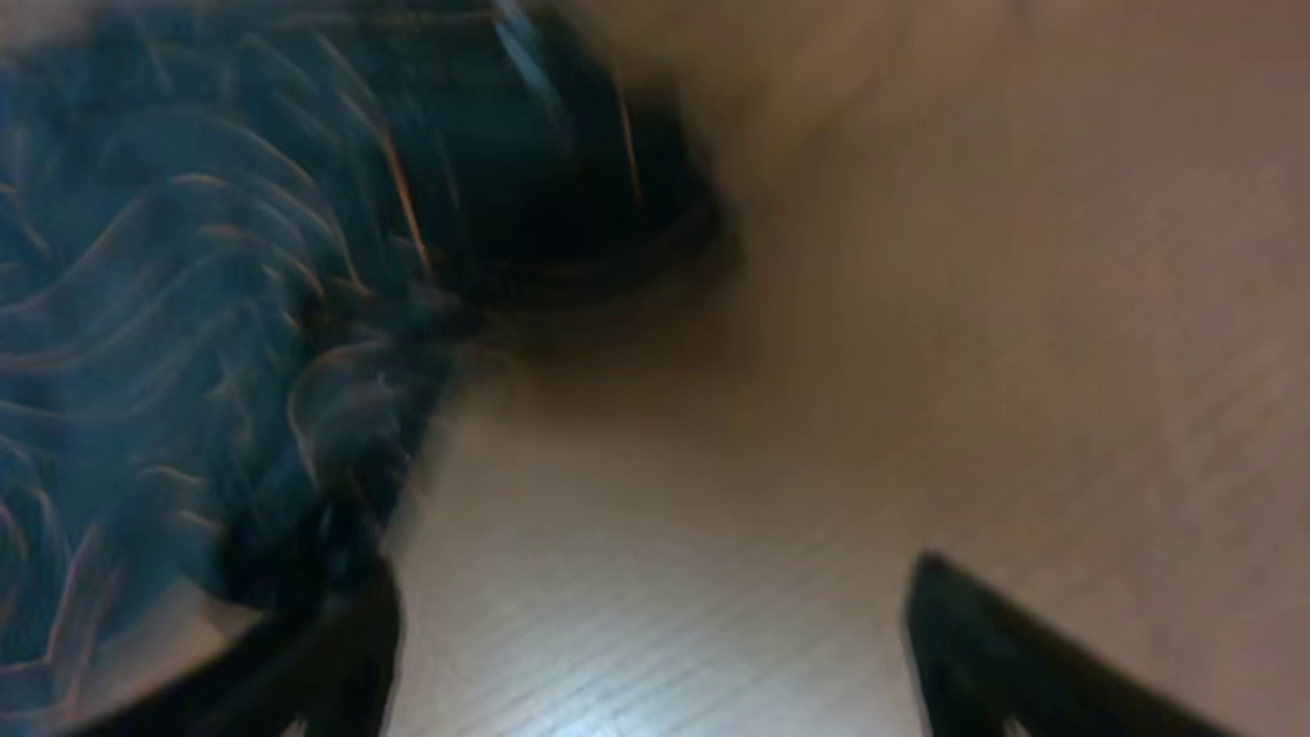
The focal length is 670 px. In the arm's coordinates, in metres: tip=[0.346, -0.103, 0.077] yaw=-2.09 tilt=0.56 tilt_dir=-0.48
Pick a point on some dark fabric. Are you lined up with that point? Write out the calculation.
Dark fabric: pixel (316, 181)
Spot straight below the gripper: (657, 535)
Gap right in the image ~ -0.102 m
Gap up in the image ~ 0.103 m
Image right, in the arm's axes = (cos(yaw), sin(yaw)) = (cos(-2.09), sin(-2.09)) = (-0.496, -0.868)
Image up, in the arm's axes = (-sin(yaw), cos(yaw)) = (0.868, -0.496)
Move = gap right * image right + gap up * image up = -0.102 * (-0.496, -0.868) + 0.103 * (0.868, -0.496) = (0.140, 0.037) m
Goal = tip + move = (0.346, -0.103) + (0.140, 0.037) = (0.486, -0.066) m
Length of the move = sqrt(0.140**2 + 0.037**2) = 0.145 m
Lined up (within 0.02 m)? 0.145 >= 0.02, so no
